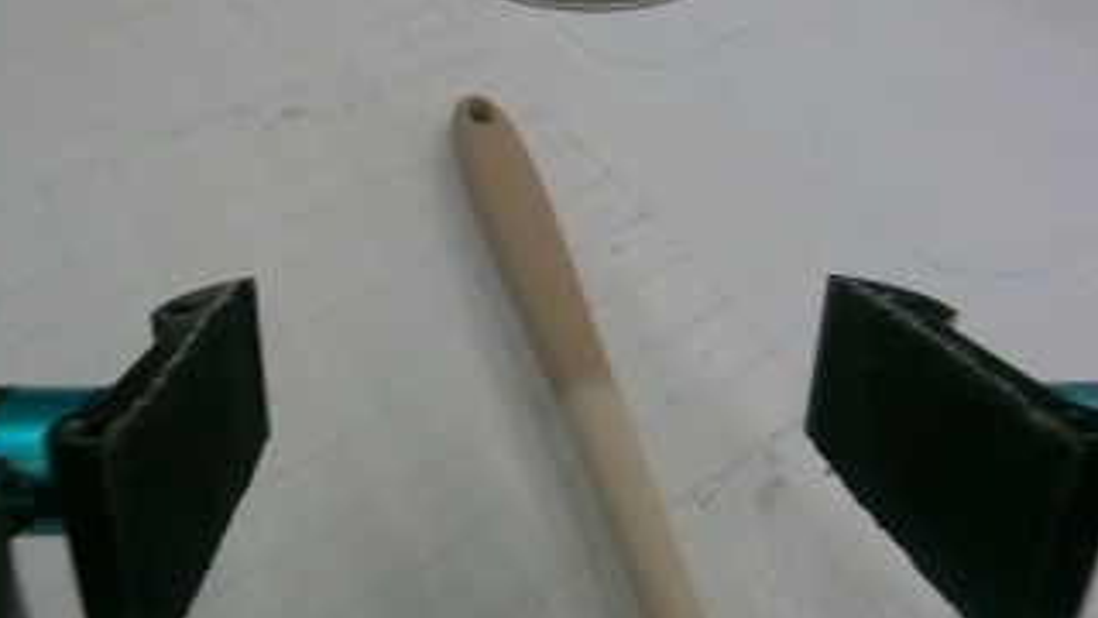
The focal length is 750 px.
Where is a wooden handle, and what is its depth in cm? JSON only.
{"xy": [506, 200], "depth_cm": 22.6}
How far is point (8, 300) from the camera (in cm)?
22.7
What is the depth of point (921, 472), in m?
0.082
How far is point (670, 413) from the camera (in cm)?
20.0
